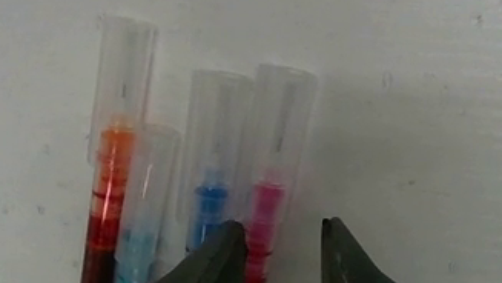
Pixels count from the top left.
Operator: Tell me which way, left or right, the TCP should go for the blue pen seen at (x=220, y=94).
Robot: left
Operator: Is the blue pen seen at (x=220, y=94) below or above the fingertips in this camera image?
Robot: above
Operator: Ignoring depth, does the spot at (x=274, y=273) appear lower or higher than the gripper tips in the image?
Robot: lower
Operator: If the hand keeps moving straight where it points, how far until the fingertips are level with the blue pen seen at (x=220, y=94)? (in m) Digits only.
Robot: 0.037
